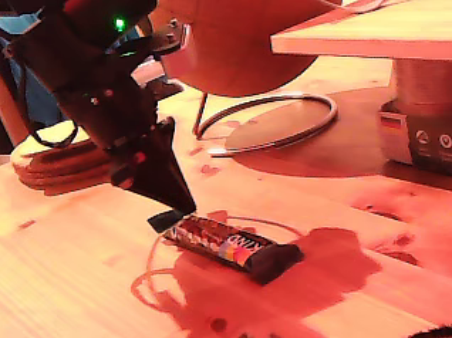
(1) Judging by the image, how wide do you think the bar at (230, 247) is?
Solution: 34 mm
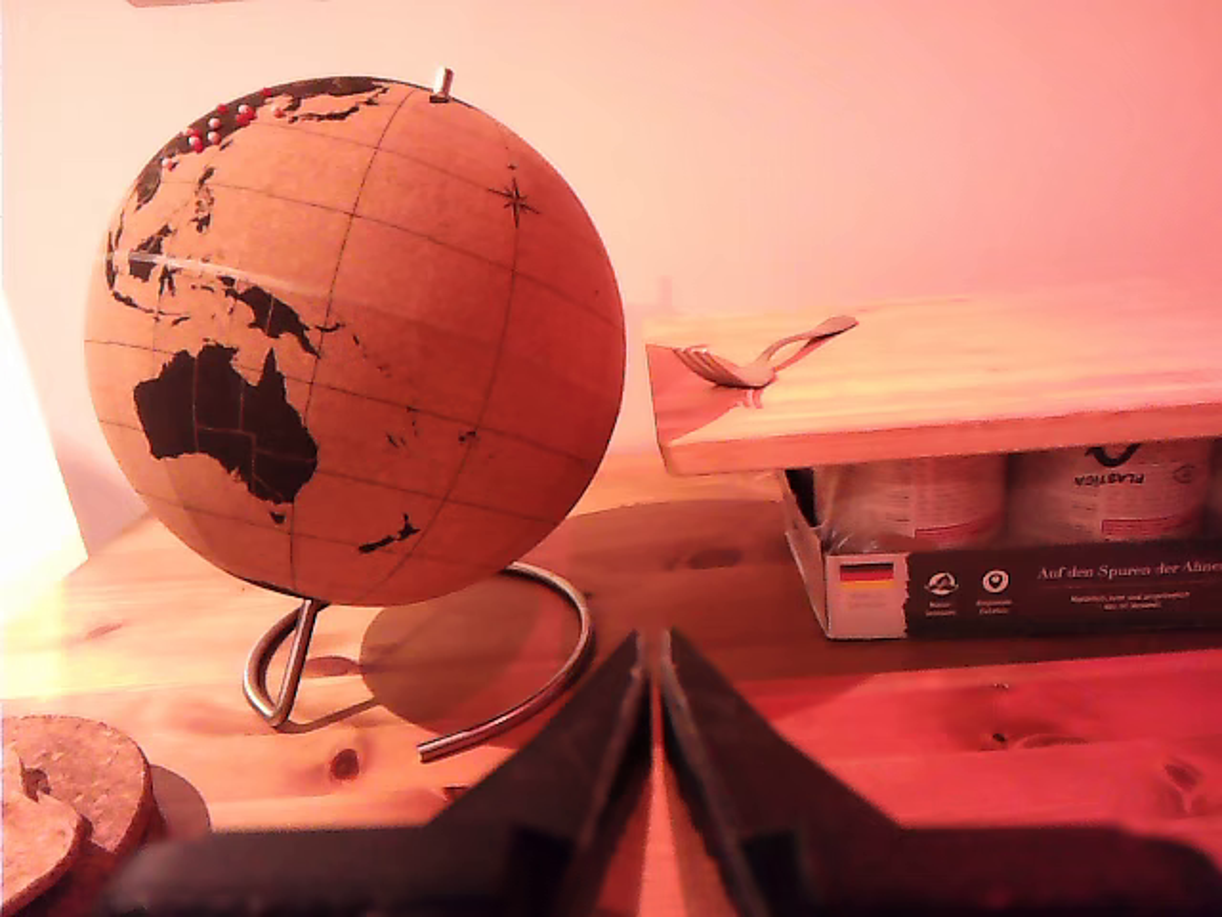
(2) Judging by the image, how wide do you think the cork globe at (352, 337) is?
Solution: 225 mm
